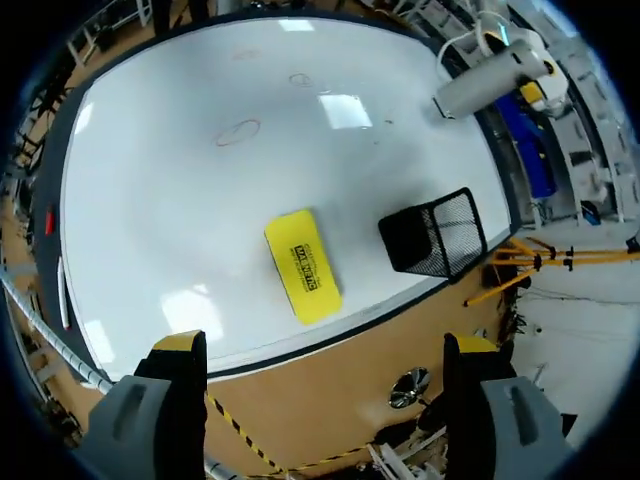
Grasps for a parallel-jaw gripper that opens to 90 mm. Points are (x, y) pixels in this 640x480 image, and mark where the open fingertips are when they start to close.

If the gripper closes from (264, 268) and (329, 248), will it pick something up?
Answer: Yes

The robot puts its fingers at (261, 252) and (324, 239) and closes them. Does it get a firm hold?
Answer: Yes

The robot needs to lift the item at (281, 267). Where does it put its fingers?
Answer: [[270, 279], [331, 256]]

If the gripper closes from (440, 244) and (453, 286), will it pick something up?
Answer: Yes

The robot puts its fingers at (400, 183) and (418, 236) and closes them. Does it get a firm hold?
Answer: No

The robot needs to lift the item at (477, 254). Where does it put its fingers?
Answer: [[418, 200], [441, 281]]

